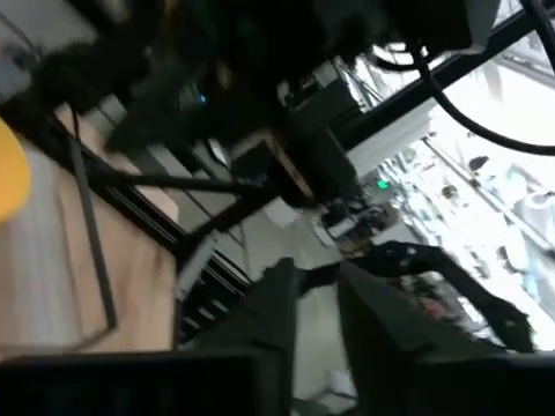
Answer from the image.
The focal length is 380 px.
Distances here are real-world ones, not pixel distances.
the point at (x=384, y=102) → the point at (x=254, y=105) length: 51.2 centimetres.
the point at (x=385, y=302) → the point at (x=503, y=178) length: 509.2 centimetres.
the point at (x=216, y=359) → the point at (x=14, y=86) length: 68.7 centimetres.
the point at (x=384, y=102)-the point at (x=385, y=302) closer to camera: The point at (x=385, y=302).
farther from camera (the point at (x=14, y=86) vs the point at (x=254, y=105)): The point at (x=14, y=86).
